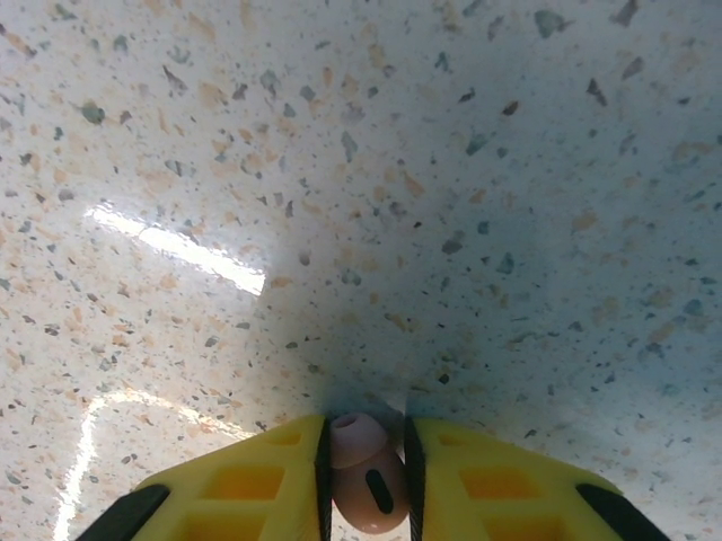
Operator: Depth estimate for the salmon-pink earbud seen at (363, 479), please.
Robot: 3.2 inches
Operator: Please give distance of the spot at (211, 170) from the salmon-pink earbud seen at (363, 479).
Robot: 2.4 inches
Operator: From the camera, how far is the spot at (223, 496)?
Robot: 2.7 inches
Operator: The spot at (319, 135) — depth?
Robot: 2.7 inches
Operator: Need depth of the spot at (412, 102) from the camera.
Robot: 2.6 inches
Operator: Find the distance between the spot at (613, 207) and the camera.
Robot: 2.7 inches
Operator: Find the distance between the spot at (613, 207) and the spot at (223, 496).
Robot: 3.0 inches
